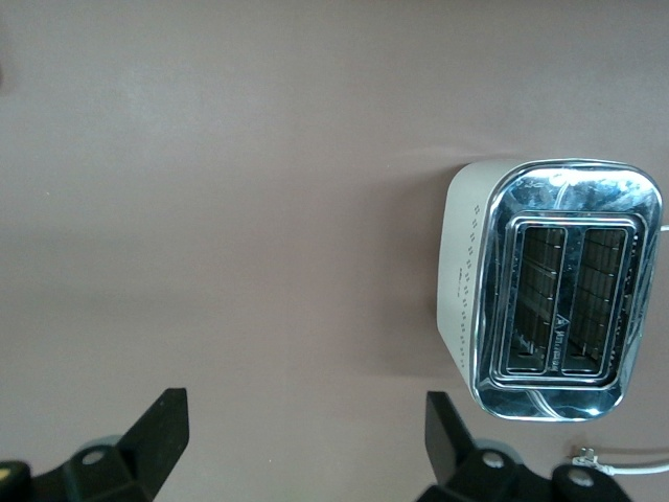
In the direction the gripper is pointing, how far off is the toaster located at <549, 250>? 202 mm.
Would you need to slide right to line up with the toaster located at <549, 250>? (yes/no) Yes.
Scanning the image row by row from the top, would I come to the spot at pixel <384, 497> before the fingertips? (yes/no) No.
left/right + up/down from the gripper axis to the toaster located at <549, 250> 204 mm to the right, 38 mm up.
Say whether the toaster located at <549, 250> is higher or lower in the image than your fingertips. Higher.
